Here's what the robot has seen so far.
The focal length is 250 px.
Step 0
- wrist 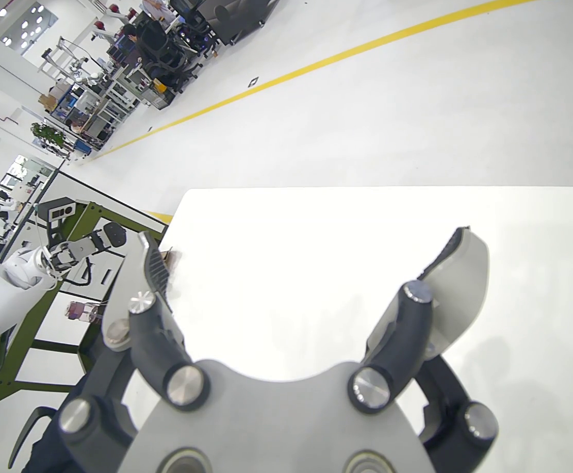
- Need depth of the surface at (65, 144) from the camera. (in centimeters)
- 505.2 cm
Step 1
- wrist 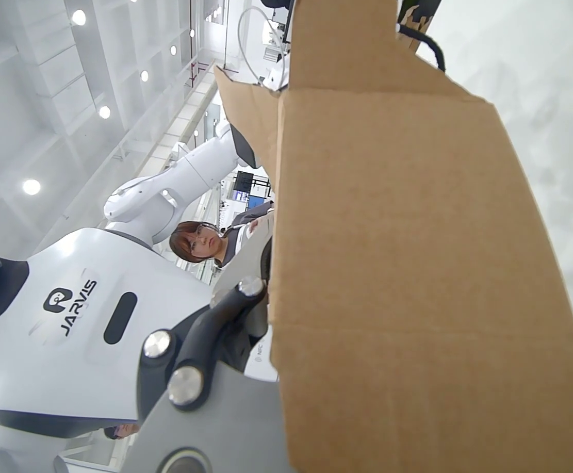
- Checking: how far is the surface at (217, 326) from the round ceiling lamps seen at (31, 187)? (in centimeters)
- 536.9 cm
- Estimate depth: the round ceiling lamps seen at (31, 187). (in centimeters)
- 354.9 cm
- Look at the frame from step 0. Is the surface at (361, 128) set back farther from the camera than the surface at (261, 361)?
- yes
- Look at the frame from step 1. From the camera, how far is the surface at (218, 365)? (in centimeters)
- 6.4 cm
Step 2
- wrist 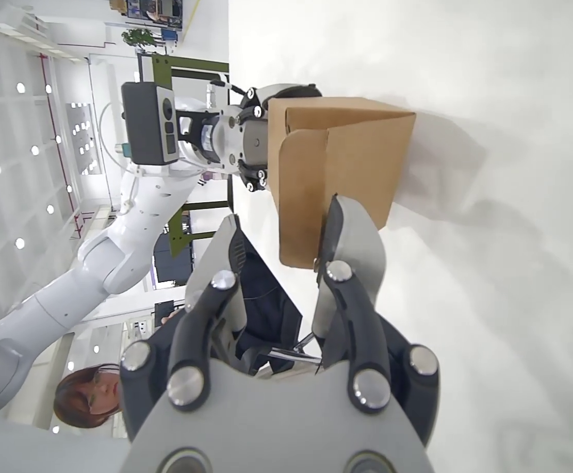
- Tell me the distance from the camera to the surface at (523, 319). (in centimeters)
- 13.5 cm
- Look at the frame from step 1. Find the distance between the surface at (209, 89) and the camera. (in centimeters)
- 605.8 cm
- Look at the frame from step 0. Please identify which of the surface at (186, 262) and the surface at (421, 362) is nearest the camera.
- the surface at (421, 362)
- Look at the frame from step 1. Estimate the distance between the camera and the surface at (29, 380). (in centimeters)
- 27.0 cm
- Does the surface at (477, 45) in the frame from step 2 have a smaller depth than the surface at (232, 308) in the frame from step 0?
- yes
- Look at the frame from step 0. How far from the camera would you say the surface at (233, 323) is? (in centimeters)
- 48.0 cm
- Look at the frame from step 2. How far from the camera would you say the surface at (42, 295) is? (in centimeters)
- 40.8 cm
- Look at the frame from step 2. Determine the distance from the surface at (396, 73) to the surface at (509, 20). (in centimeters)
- 8.0 cm
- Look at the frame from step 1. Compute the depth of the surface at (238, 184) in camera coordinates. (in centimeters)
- 581.4 cm
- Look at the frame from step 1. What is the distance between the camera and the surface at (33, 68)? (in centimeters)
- 306.7 cm
